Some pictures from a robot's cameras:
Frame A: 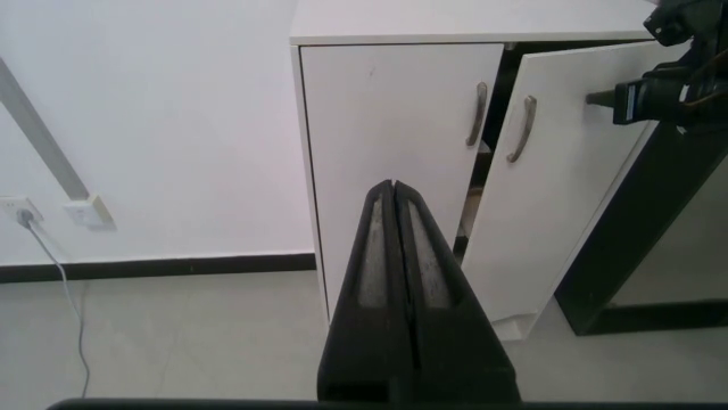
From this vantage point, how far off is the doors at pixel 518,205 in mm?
Approx. 612 mm.
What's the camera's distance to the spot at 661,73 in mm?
Approx. 368 mm.
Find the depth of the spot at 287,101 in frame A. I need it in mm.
Approx. 737 mm.
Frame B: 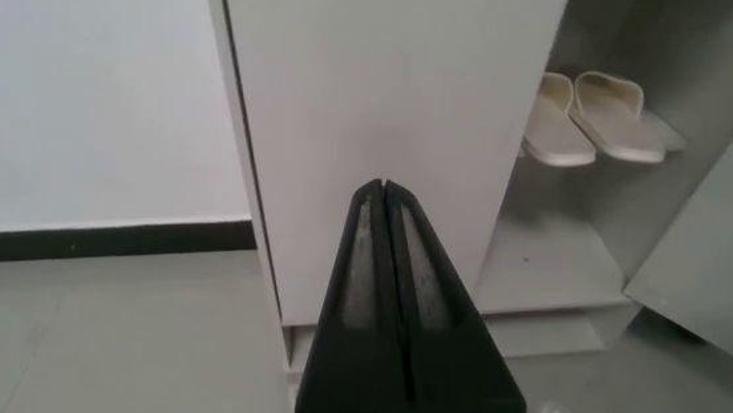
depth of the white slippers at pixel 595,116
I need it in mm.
Approx. 508 mm.
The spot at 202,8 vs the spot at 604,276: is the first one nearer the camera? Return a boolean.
True
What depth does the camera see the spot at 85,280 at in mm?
Approx. 729 mm.
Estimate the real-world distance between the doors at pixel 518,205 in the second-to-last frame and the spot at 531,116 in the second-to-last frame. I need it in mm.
Approx. 180 mm.
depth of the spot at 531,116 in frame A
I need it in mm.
Approx. 478 mm.
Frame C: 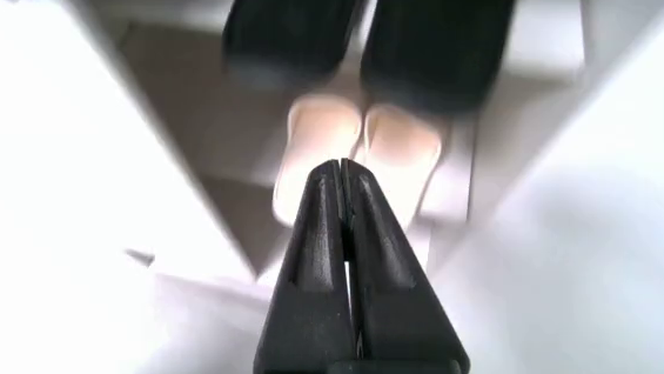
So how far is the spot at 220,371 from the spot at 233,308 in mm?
Approx. 112 mm.
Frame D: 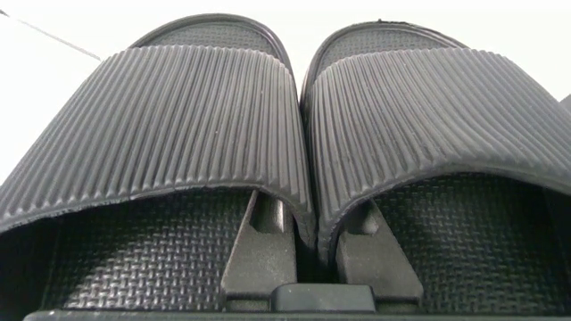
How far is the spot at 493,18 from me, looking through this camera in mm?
Approx. 387 mm.
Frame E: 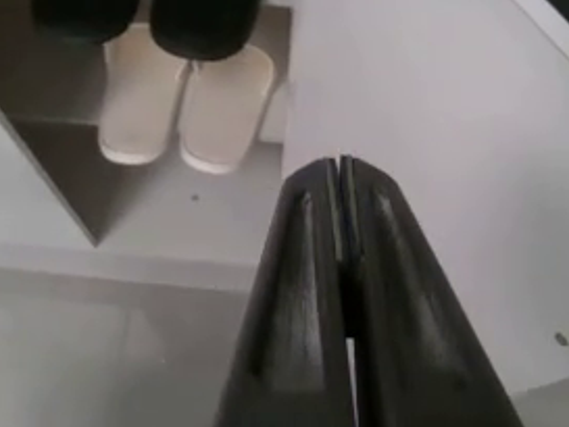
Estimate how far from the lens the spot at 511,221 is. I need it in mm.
Approx. 295 mm.
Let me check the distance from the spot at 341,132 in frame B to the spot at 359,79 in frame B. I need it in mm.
Approx. 47 mm.
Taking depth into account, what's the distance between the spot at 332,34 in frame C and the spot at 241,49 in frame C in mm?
Approx. 65 mm.
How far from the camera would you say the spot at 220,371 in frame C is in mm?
Approx. 683 mm.
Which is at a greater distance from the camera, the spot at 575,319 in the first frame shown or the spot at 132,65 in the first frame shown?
The spot at 575,319 in the first frame shown.
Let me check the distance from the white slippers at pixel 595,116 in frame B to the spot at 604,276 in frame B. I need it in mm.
Approx. 240 mm.
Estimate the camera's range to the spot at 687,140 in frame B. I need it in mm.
Approx. 501 mm.
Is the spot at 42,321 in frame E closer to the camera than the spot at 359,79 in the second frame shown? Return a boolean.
False
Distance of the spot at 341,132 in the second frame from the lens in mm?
Approx. 352 mm.
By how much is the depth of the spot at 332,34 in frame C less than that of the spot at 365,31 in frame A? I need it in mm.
140 mm.
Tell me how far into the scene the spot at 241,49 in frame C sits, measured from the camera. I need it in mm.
Approx. 272 mm.
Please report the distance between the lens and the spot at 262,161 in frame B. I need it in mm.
Approx. 357 mm.
